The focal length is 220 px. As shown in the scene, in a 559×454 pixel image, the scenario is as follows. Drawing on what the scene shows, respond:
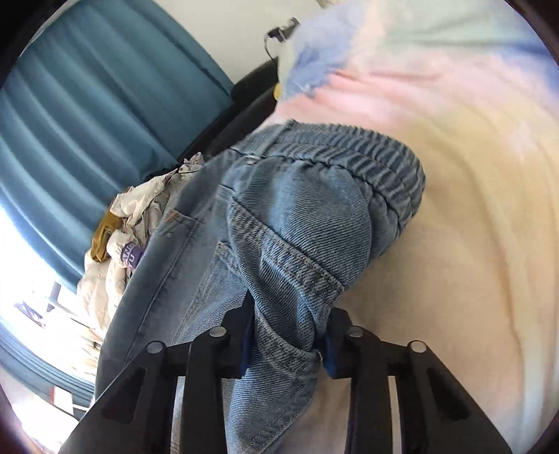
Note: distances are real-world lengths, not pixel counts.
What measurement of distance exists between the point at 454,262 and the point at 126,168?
1392 millimetres

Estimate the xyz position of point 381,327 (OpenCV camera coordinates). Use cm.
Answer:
(6.3, 6.0, 11.9)

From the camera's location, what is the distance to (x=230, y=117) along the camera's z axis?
1277 millimetres

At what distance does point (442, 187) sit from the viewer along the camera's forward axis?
0.443ft

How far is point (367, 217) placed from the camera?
91mm

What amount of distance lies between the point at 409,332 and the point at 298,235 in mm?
97

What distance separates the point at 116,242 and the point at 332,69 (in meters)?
0.88

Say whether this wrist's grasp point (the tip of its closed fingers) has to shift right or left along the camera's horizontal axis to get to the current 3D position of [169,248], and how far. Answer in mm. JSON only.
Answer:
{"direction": "left", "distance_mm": 126}

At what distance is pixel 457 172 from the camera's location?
129 mm

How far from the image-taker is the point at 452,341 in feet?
0.28

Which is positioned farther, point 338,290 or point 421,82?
point 421,82

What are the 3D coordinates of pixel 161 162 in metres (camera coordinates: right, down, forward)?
(-0.742, -0.436, 1.094)

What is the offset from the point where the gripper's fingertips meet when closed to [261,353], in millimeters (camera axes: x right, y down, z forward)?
(-11, 14, -48)

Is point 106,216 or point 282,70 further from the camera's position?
point 106,216

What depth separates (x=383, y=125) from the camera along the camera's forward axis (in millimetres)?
204

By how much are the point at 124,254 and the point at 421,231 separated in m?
0.85

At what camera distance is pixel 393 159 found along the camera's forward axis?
99mm

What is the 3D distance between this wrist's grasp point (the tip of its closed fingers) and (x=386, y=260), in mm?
75

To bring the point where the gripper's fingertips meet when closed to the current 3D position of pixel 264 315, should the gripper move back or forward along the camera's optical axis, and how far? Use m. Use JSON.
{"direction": "back", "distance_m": 0.041}

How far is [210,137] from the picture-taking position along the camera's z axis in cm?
122.4

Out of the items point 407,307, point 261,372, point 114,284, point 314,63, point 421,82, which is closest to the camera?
point 261,372

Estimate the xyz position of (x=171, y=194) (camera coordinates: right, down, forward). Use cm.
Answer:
(-45.5, -16.3, 76.7)

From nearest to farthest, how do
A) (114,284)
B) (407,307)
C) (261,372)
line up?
(261,372) < (407,307) < (114,284)

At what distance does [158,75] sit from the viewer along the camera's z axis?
891mm

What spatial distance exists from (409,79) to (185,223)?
36.4cm

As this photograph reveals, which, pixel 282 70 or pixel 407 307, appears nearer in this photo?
pixel 407 307

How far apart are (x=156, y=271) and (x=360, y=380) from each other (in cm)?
22.5
